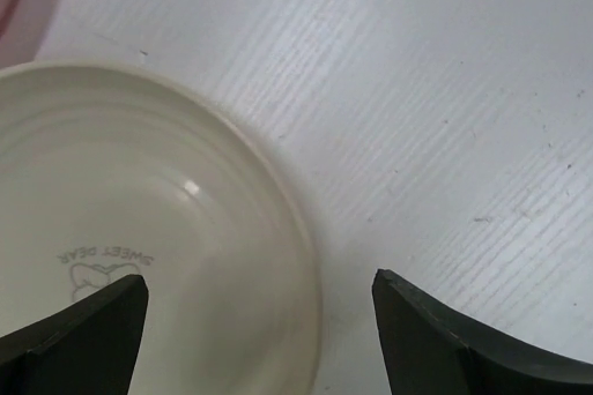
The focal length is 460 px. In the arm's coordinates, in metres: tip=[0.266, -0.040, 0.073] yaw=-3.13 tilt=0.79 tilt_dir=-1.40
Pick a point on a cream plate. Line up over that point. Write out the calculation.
Cream plate: pixel (76, 243)
Where the gripper would land: (280, 257)
Offset right in the image ≈ -0.093 m
Offset up in the image ≈ 0.006 m
Image right, in the arm's axes = (cos(yaw), sin(yaw)) = (cos(-3.13), sin(-3.13)) = (-1.000, -0.012)
Image up, in the arm's axes = (-sin(yaw), cos(yaw)) = (0.012, -1.000)
Move = offset right * image right + offset up * image up = -0.093 * (-1.000, -0.012) + 0.006 * (0.012, -1.000) = (0.093, -0.005) m
New position = tip + move = (0.266, -0.040) + (0.093, -0.005) = (0.359, -0.045) m
Distance to move = sqrt(0.093^2 + (-0.005)^2) = 0.093 m
Lined up to begin with (within 0.02 m)? 0.093 >= 0.02, so no
